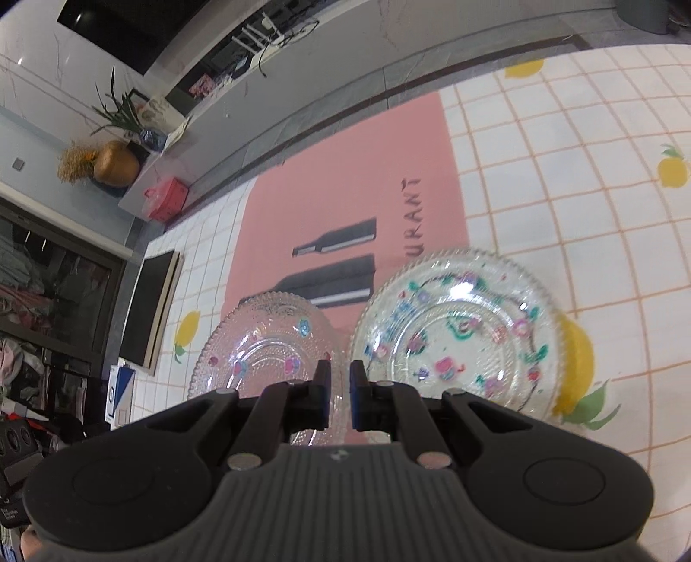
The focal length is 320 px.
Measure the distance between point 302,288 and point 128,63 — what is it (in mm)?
1743

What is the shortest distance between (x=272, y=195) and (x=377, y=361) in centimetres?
28.2

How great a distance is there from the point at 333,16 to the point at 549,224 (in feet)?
4.041

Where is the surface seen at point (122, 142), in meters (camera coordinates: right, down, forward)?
(-1.501, -1.026, 1.684)

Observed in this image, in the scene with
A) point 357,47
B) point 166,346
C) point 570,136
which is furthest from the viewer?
point 357,47

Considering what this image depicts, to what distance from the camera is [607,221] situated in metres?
0.167

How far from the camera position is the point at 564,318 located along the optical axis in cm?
17.3

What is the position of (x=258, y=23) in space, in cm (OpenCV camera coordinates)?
(-36.6, -119.5, 104.0)

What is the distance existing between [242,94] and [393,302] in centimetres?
142.2

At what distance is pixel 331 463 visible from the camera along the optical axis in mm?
55

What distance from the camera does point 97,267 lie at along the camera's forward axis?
2.137 m

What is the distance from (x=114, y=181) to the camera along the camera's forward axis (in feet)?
5.706

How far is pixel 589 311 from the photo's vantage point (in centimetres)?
16.3

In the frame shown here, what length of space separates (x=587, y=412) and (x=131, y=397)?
25.60 inches

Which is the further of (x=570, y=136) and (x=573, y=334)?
(x=570, y=136)

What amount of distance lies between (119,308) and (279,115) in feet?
5.964

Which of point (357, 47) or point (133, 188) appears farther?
point (133, 188)

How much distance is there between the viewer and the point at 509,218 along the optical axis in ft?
0.710

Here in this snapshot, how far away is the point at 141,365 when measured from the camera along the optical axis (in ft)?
1.453

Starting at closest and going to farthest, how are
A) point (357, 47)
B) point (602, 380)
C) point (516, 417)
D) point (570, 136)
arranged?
point (516, 417), point (602, 380), point (570, 136), point (357, 47)

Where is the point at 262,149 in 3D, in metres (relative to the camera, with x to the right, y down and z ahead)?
(-0.366, -0.666, 1.389)

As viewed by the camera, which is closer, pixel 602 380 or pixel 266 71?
pixel 602 380

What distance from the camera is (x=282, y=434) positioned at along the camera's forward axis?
0.071 metres
